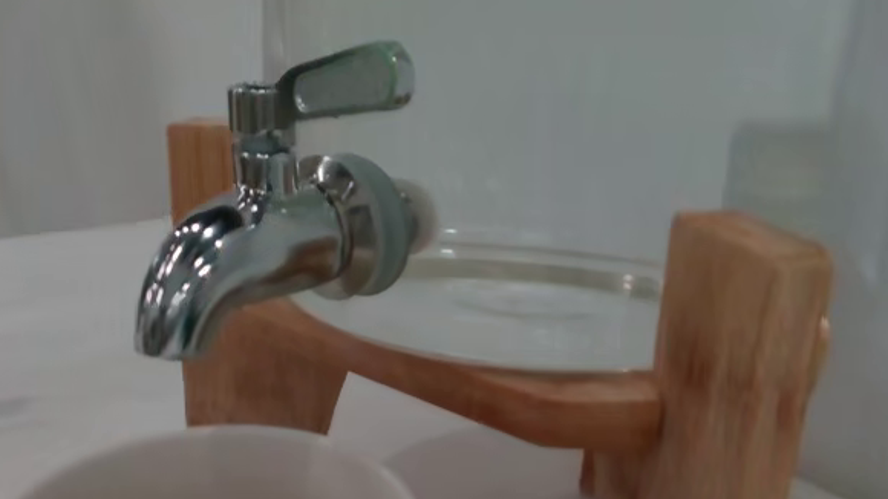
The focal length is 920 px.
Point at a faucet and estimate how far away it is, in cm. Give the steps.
Position in the image: (325, 224)
Edges: (235, 85), (301, 290)
Apparent span = √((301 − 235)² + (290 − 85)²) = 215 px
True span ≈ 4.5 cm
Depth = focal length × true span ÷ apparent span = 920 × 4.5 ÷ 215 = 19.3 cm
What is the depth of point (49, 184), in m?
0.983
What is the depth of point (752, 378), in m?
0.178
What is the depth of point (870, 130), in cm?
34.3
